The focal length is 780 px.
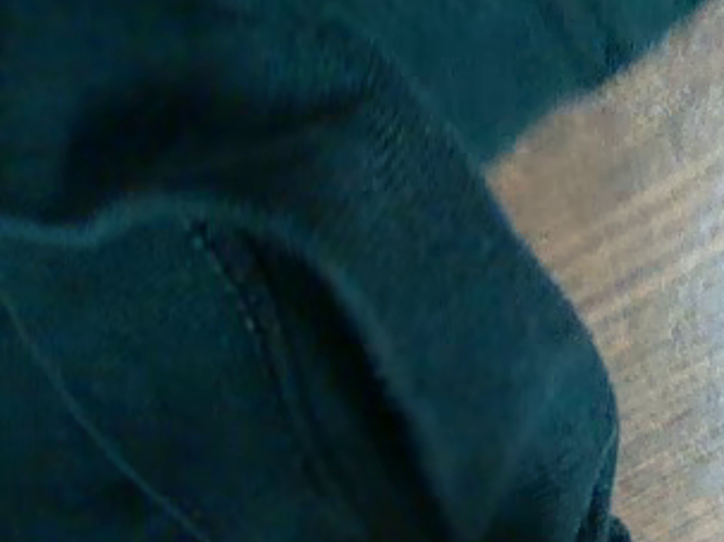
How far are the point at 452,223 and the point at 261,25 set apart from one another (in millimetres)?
29

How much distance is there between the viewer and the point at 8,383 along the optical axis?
10.6 cm

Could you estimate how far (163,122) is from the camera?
9.3 cm

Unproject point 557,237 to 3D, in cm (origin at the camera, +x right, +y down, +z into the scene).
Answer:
(2.3, -0.4, 9.0)

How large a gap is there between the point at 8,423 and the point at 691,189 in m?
0.090

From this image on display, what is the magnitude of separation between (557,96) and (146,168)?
1.85 inches

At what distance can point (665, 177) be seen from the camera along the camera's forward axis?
0.285 ft

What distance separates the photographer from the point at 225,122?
9.1 centimetres

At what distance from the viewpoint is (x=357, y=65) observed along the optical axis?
0.086 metres

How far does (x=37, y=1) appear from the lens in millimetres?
93

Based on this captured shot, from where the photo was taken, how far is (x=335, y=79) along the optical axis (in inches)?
3.44

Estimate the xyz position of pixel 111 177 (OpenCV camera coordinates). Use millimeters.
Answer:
(-27, -10, 95)

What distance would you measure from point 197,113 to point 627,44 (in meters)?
0.049

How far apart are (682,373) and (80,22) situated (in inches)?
3.15

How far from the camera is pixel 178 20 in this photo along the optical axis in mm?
89

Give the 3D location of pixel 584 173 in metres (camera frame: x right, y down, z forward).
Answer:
(0.026, -0.011, 0.088)

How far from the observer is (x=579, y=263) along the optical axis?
91mm

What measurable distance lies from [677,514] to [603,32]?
61mm
